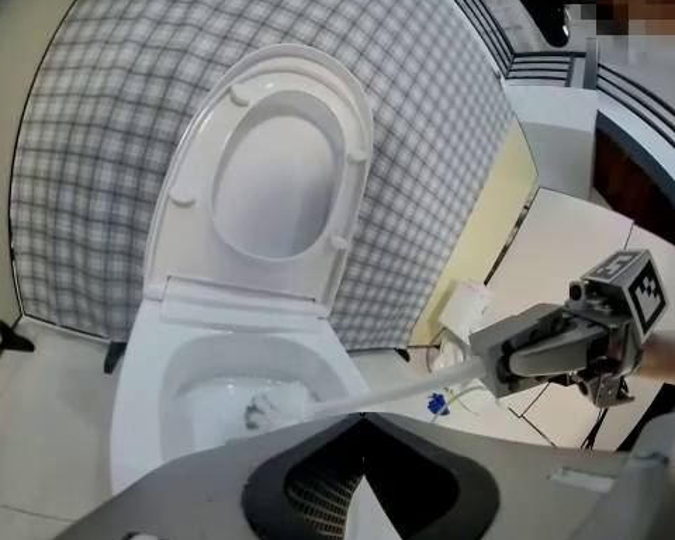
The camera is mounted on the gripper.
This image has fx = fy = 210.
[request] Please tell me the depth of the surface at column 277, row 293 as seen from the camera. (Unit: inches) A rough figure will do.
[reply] Its depth is about 17 in.
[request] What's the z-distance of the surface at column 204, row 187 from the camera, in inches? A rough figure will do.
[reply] About 12 in from the camera.
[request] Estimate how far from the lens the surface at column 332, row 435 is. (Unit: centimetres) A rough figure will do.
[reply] That's 7 cm.
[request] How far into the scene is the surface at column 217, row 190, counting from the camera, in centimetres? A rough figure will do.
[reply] Its depth is about 36 cm.
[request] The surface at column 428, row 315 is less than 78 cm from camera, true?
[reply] No.
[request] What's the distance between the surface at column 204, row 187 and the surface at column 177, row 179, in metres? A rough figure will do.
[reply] I'd say 0.04 m.
